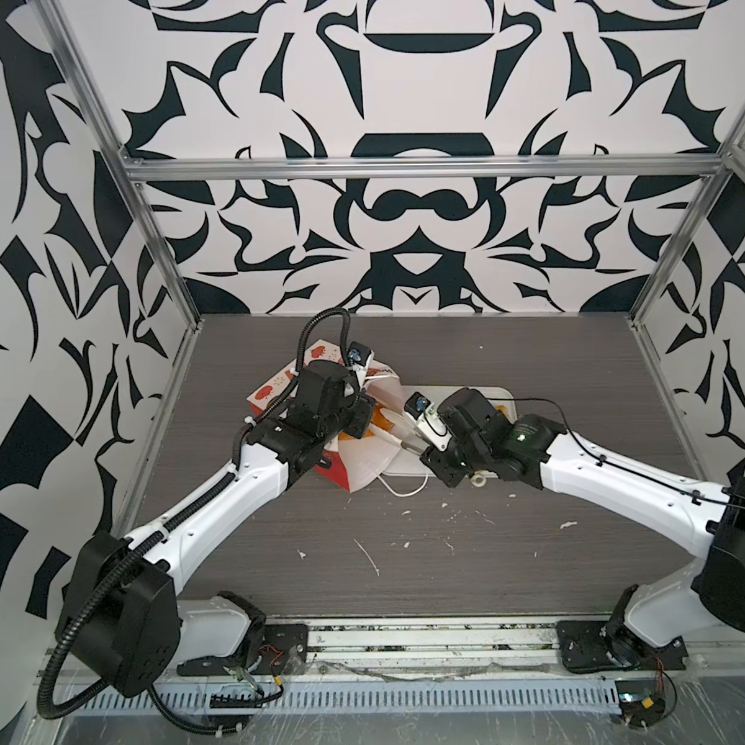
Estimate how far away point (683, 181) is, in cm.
99.4
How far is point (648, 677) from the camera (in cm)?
73.7
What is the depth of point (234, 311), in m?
1.274
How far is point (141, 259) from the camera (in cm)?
104.6
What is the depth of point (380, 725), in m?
0.691
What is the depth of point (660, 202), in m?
1.025
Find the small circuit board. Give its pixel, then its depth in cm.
(641, 703), 70.8 cm
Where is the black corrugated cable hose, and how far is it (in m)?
(46, 683), 0.355 m
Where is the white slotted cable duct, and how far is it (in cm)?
(406, 695), 71.5 cm
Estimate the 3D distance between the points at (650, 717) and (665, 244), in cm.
94.4
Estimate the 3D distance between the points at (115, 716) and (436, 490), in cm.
61.4
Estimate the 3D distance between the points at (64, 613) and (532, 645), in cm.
66.2
